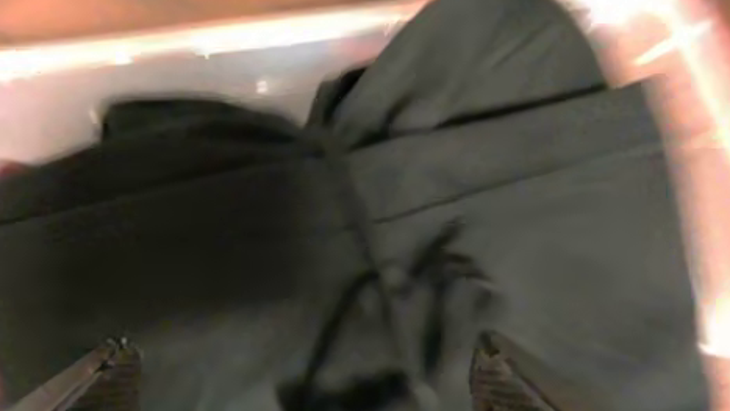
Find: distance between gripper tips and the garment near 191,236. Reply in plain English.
Roughly 81 millimeters.

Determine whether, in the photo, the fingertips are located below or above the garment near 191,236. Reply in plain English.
The fingertips appear below the garment near 191,236 in the photo.

